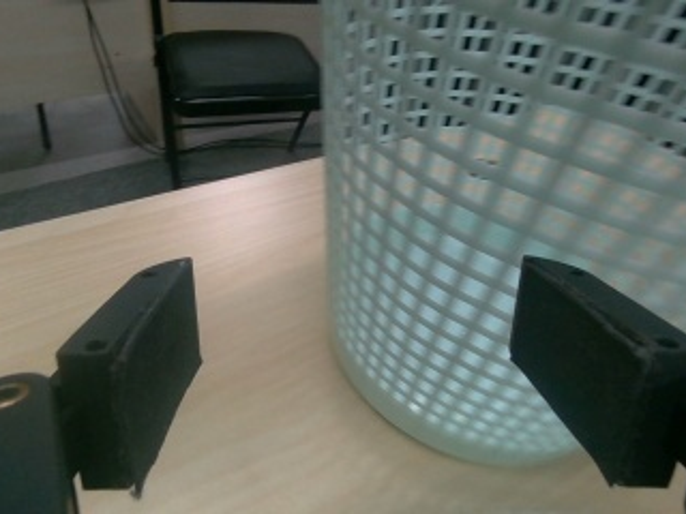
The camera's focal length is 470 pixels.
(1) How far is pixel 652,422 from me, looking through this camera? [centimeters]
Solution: 7.2 centimeters
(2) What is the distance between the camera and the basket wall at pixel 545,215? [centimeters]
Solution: 14.8 centimeters
